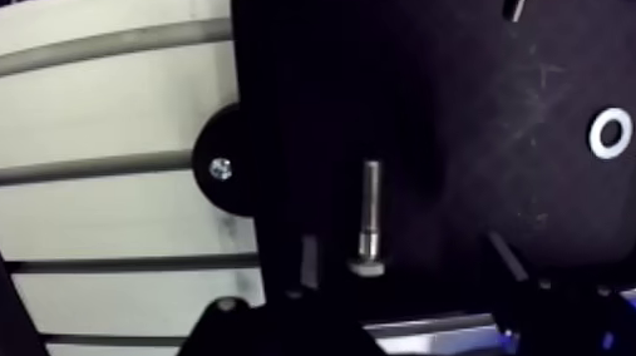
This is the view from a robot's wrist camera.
Tell me how far into the scene the black tray located at <440, 112> sits, measured from the camera. Use inches.
7.0 inches
Tell me how far into the scene the spot at <158, 305> sits, measured from the camera. Use inches.
8.6 inches
Tell me how far into the scene the flat washer located at <610, 132> sits, measured from the camera. Use inches.
7.1 inches
Tell me how far into the scene the spot at <400, 25> sits, measured from the camera. Use inches.
6.4 inches
Tell me how far into the scene the spot at <519, 173> sits, measured from the camera. Use inches.
7.5 inches
Tell me how far into the scene the spot at <512, 276> sits, measured from the camera. Use inches.
5.5 inches
What is the depth value of the spot at <208, 237>? Use inches.
7.9 inches
